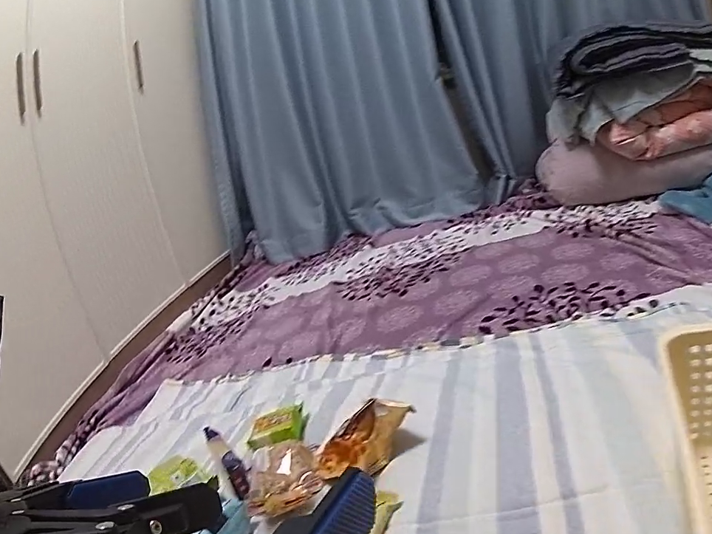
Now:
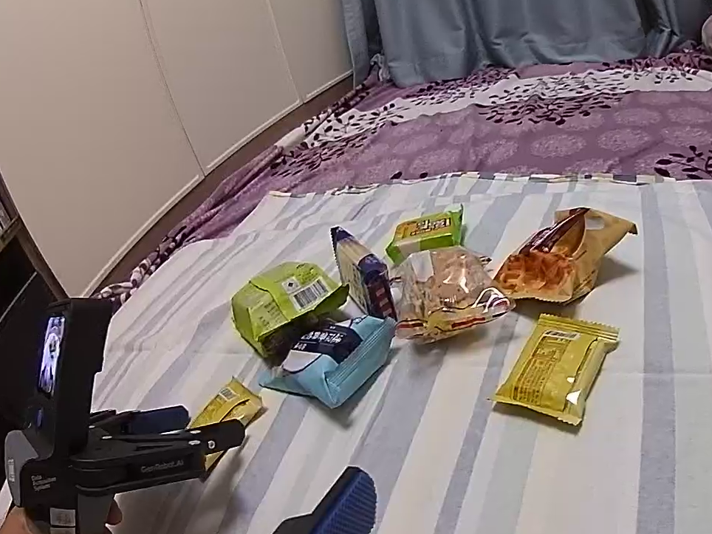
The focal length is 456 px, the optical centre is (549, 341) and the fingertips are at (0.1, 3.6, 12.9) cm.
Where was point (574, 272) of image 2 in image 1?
[369, 452]
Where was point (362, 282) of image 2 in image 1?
[226, 473]
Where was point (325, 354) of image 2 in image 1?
[205, 529]
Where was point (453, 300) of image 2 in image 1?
[283, 484]
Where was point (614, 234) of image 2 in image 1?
[396, 417]
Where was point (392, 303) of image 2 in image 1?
[249, 488]
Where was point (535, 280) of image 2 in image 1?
[343, 461]
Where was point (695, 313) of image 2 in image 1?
[463, 469]
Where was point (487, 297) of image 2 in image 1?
[306, 480]
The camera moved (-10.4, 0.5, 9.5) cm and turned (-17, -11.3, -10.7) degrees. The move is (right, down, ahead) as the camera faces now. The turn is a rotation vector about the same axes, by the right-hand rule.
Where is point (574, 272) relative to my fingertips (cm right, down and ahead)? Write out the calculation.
Match in image 1: (369, 452)
Lens distortion: too large to triangulate
Depth: about 30.5 cm
Right of the camera = (x - centre x) * depth / focal length = (574 - 549) * 30.5 / 456 = 1.7 cm
Down from the camera = (y - centre y) * depth / focal length = (272 - 341) * 30.5 / 456 = -4.6 cm
Offset = (right, down, depth) - fingertips = (1.7, -4.6, 30.5) - (0.1, 3.6, 12.9) = (1.6, -8.2, 17.6) cm
Between the fingers? no
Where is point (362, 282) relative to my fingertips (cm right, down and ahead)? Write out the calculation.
Match in image 1: (226, 473)
Lens distortion: too large to triangulate
Depth: about 31.9 cm
Right of the camera: about -14.0 cm
Down from the camera: about -4.4 cm
Offset = (right, down, depth) - fingertips = (-14.0, -4.4, 31.9) - (0.1, 3.6, 12.9) = (-14.1, -8.0, 19.0) cm
Between the fingers? no
